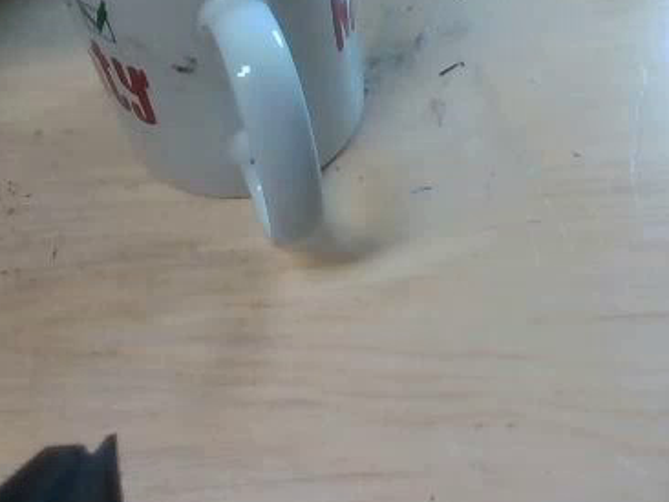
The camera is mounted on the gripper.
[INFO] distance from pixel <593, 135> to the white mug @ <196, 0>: 137 mm.
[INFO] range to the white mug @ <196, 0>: 288 mm.
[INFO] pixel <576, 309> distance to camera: 318 mm.
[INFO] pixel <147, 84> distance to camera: 315 mm.
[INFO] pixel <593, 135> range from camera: 353 mm.
